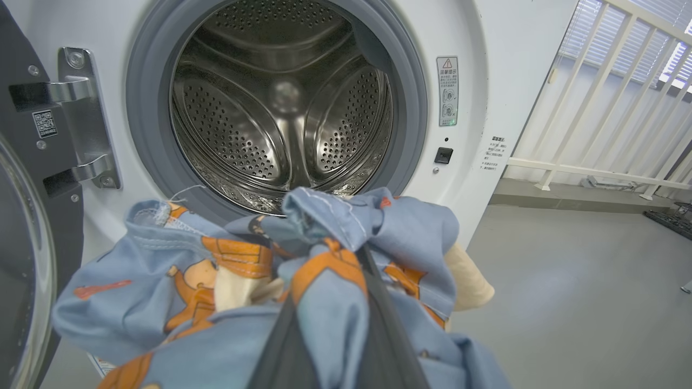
The range from the camera to the surface at (317, 126) is 0.59 m.
Measured point to point, the surface at (61, 158) and the surface at (339, 86) are 0.44 m apart.
The 3D distance between the surface at (523, 193) and the surface at (589, 59) comes to 0.65 m.
